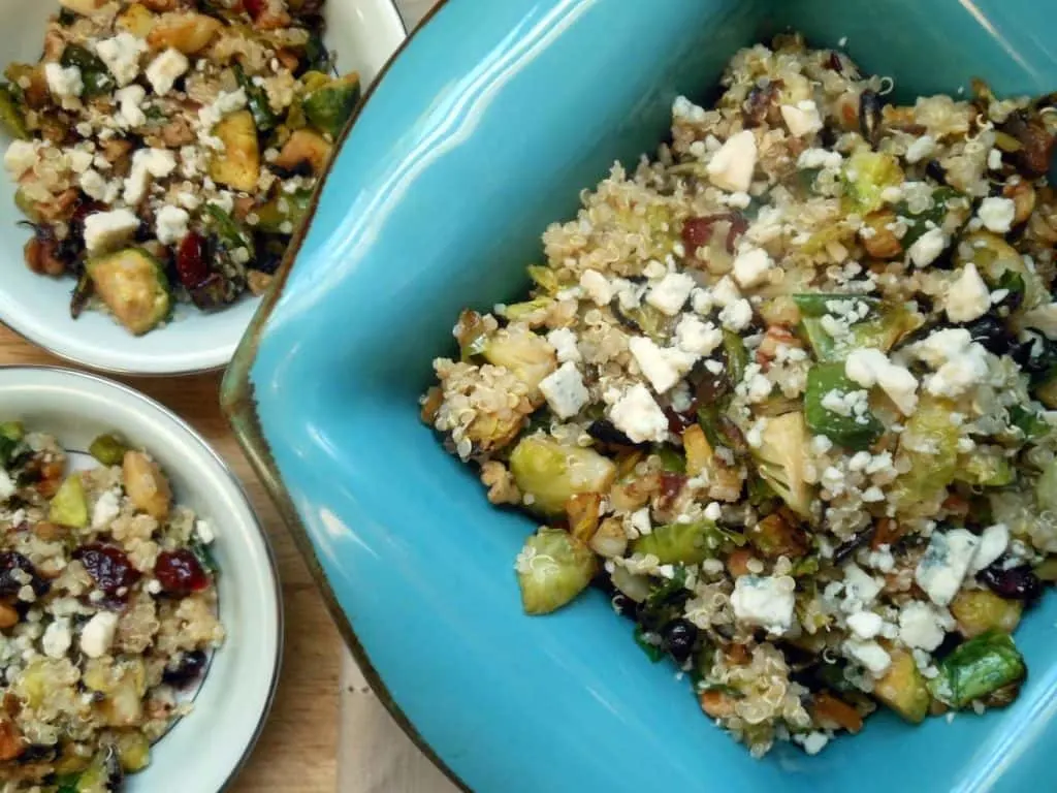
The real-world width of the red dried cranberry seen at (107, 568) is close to 1.1 cm.
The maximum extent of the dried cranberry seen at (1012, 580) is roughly 1.3 cm.
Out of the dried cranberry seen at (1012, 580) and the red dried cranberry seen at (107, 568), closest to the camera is the dried cranberry.
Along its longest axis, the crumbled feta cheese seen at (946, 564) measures 1.5 cm.
